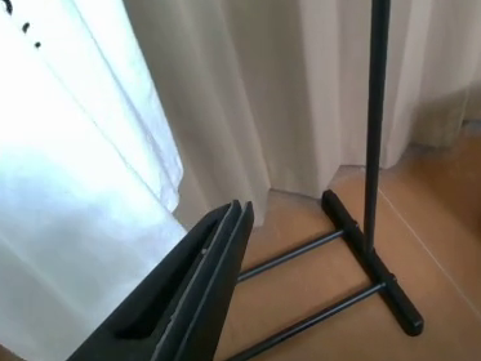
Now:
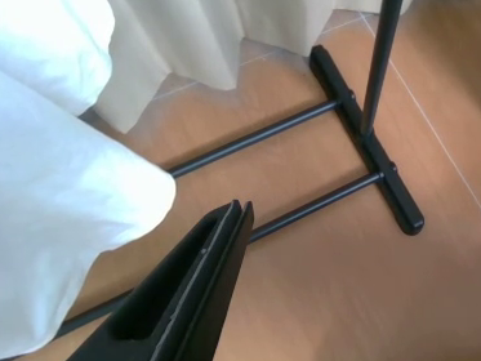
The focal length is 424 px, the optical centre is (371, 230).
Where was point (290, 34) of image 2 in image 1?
[306, 181]
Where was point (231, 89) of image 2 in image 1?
[259, 227]
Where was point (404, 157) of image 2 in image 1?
[403, 273]
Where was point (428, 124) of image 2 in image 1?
[421, 244]
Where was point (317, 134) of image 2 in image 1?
[329, 257]
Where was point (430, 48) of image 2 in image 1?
[418, 188]
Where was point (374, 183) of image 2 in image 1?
[378, 293]
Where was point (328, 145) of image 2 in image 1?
[337, 265]
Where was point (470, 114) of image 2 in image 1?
[455, 234]
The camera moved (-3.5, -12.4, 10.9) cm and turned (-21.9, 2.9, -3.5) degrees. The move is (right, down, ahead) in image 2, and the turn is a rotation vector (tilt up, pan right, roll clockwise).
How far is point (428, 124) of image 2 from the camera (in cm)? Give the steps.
Same point in image 1: (421, 244)
Lens distortion: small
With the camera's turn undone = (421, 244) rotated by (21.9, -2.9, 3.5) degrees = (406, 79)
Shift in y = 79 − 124 = -45 px
Pixels from centre = 79 − 230 = -151 px
Depth = (focal length × move down − pixels from centre × move ahead) / shift = (424 × (-12.4) − (-151) × 10.9) / (-45) = (-5257.6 − (-1645.9)) / (-45) = -3611.7 / (-45) = 80.3 cm
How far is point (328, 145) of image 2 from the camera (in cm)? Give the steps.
Same point in image 1: (337, 265)
Lens distortion: small
With the camera's turn undone = (337, 265) rotated by (21.9, -2.9, 3.5) degrees = (316, 96)
Shift in y = 96 − 145 = -49 px
Pixels from centre = 96 − 230 = -134 px
Depth = (focal length × move down − pixels from centre × move ahead) / shift = (424 × (-12.4) − (-134) × 10.9) / (-49) = (-5257.6 − (-1460.6)) / (-49) = -3797 / (-49) = 77.5 cm
